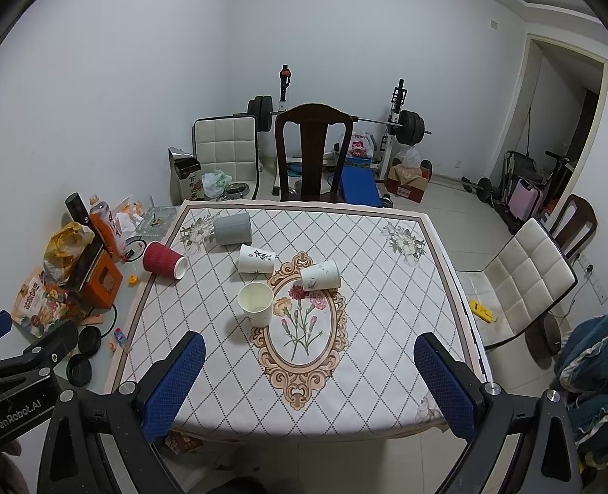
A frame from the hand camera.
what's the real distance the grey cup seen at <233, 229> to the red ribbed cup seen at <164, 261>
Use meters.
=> 0.210 meters
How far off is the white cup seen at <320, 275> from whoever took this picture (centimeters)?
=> 59.1 centimeters
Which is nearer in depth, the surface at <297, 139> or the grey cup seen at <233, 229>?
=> The grey cup seen at <233, 229>
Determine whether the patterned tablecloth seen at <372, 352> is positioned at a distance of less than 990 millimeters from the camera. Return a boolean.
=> True
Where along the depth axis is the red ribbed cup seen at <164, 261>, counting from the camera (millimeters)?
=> 587 millimeters
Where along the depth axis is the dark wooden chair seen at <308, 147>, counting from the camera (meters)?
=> 1.352 meters
